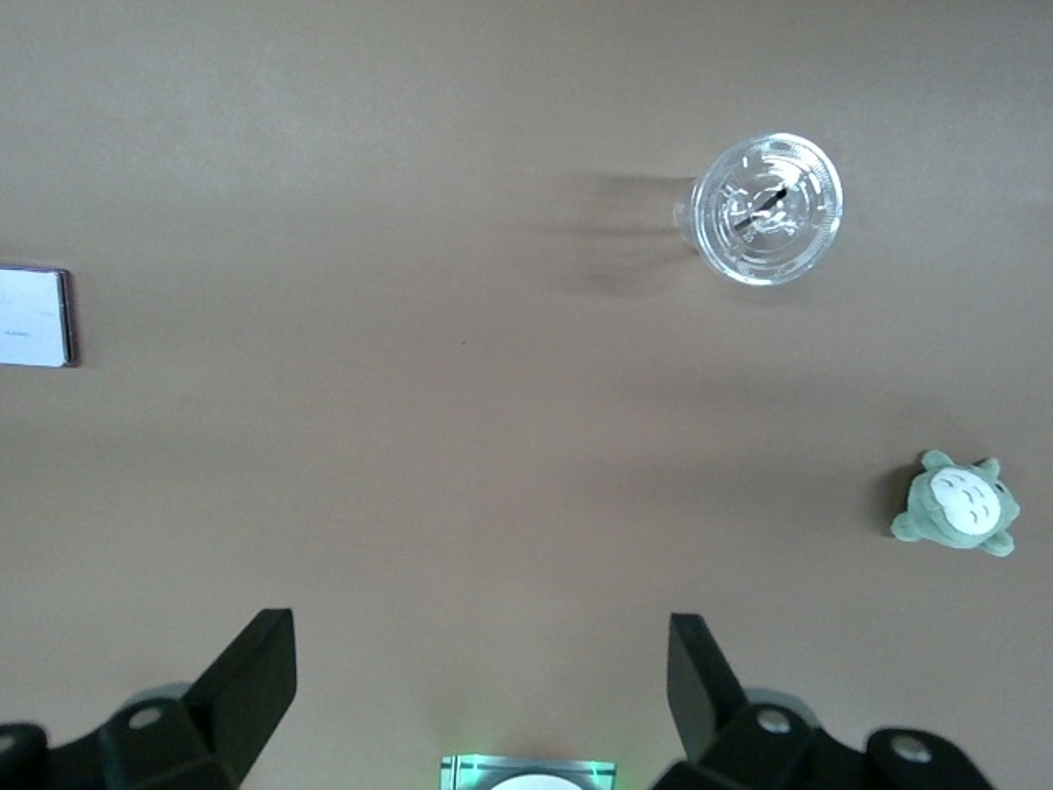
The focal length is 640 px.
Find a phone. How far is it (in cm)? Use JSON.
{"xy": [35, 318], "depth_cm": 54.6}
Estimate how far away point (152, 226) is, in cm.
54.6
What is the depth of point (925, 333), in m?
0.590
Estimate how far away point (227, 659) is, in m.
0.124
